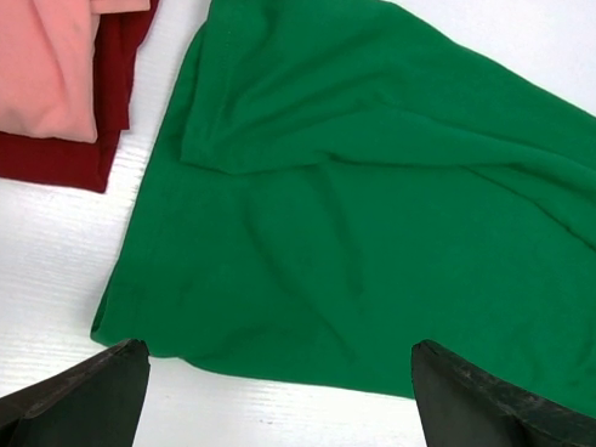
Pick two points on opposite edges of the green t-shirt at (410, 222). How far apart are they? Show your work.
Actual span ≈ 26.9 cm
Edge pixels: (386, 393), (437, 32)
Span in pixels = √((437 − 386)² + (393 − 32)²) = 365 px
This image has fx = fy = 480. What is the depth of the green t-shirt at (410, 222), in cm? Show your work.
Distance from the camera = focal length × actual span / span in pixels = 480 × 26.9 / 365 = 35.4 cm
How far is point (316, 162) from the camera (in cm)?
32.8
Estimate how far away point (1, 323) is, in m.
0.298
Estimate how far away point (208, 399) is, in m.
0.343
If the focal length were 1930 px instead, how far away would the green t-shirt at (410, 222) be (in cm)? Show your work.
Distance from the camera = focal length × actual span / span in pixels = 1930 × 26.9 / 365 = 142.2 cm
